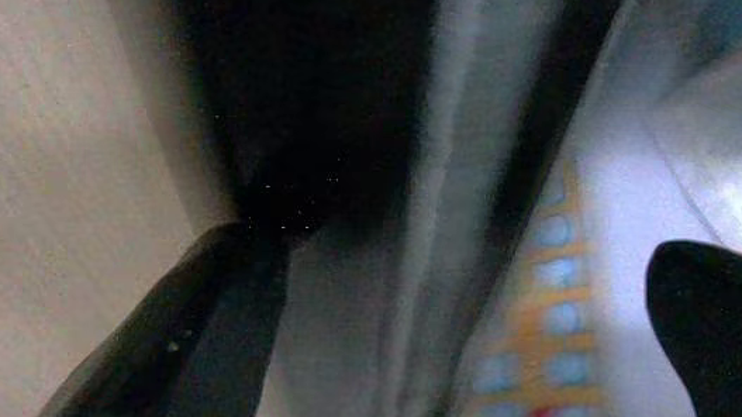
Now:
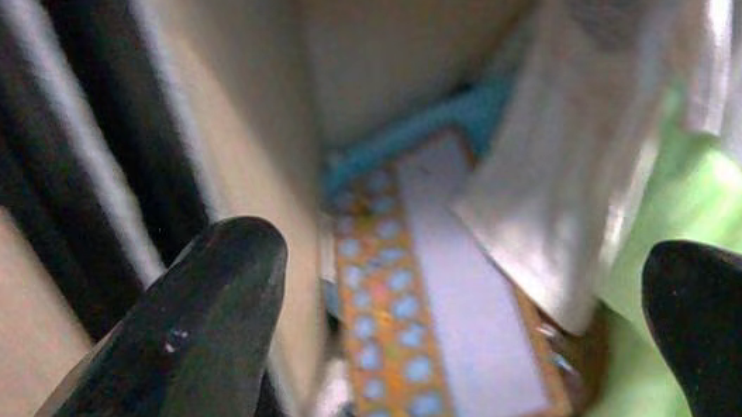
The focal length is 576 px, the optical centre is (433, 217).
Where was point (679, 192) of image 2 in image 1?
out of view
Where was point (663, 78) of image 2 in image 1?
out of view
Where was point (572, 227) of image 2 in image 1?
out of view
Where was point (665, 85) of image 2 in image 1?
out of view
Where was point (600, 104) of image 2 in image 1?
out of view
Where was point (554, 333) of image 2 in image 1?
out of view
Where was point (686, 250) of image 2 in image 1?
on the gripper
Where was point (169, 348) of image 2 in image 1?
on the gripper
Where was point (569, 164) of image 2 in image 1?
out of view
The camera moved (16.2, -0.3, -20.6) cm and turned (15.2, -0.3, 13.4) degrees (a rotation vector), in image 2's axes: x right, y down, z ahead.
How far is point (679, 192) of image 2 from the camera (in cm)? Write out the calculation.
Same point in image 1: out of view, so can't triangulate
Depth ≈ 47.8 cm
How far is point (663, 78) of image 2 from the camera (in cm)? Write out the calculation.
Same point in image 1: out of view, so can't triangulate
Depth ≈ 40.9 cm
